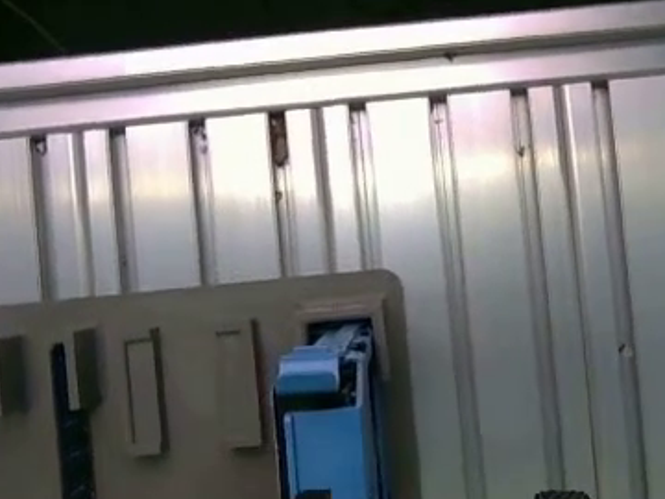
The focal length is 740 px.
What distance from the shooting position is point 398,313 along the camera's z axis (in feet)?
1.160

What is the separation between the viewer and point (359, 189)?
0.363 m

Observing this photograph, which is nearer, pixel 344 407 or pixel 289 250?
pixel 344 407

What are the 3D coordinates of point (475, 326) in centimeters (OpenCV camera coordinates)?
(7.0, 3.7, 35.5)

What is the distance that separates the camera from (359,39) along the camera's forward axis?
359mm

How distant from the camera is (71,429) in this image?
34.6 centimetres

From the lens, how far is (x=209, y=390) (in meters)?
0.355

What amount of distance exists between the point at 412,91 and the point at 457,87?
0.022 m

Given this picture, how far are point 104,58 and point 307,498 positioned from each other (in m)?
0.284

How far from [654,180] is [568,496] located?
0.797 ft

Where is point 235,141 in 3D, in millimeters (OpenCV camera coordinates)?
(-47, -53, 366)

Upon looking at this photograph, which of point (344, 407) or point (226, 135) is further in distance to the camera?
point (226, 135)

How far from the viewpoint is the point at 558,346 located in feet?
1.152

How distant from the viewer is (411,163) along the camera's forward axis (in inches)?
14.08

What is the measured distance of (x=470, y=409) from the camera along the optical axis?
1.165 feet

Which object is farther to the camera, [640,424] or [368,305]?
[640,424]

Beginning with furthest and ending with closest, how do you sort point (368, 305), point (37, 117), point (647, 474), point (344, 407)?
point (37, 117)
point (647, 474)
point (368, 305)
point (344, 407)

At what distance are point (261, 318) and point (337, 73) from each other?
0.415 ft

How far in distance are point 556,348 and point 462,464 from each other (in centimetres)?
7.3

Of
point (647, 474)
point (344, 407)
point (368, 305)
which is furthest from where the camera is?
point (647, 474)

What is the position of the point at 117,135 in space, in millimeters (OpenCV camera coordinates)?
(-107, -57, 376)

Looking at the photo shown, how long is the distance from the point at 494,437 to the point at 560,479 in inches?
1.51

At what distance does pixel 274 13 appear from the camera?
3.955 ft
